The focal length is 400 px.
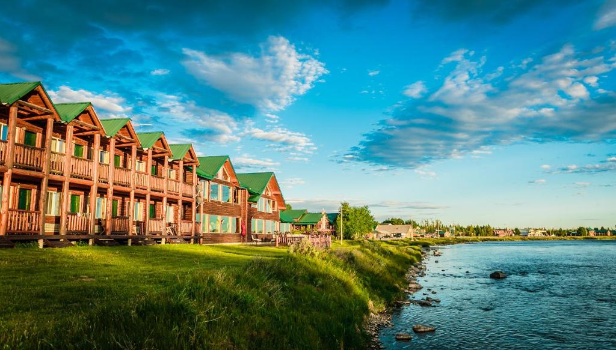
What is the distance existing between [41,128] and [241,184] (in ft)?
83.4

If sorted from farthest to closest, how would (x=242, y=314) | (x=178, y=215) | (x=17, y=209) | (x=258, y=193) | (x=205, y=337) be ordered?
(x=258, y=193), (x=178, y=215), (x=17, y=209), (x=242, y=314), (x=205, y=337)

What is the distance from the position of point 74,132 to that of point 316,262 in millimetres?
17415

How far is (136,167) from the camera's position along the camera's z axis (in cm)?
3178

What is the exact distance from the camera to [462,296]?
23.5 m

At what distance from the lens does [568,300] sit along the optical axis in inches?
877

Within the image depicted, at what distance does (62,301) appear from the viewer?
9.19 metres

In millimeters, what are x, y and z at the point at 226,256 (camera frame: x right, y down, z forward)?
(-4406, 4422, 21656)

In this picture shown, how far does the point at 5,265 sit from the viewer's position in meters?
13.6

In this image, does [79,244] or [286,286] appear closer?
[286,286]

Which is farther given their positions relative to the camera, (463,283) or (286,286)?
(463,283)

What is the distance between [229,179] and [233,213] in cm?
378

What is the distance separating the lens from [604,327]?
16.2m

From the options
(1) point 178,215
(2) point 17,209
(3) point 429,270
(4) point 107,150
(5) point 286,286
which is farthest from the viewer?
(3) point 429,270

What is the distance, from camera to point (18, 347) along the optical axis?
19.6 ft

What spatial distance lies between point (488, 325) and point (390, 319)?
399cm

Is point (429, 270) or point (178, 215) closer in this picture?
point (178, 215)

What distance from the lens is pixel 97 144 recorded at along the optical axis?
80.6 ft

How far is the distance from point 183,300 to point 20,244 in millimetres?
15898

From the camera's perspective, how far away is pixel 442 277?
33.7 m

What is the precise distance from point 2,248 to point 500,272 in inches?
1368

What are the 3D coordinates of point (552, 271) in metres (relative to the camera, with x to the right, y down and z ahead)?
(23.16, 9.17, 37.94)

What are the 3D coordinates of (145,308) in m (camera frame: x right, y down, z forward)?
(-3.20, 2.64, 7.88)
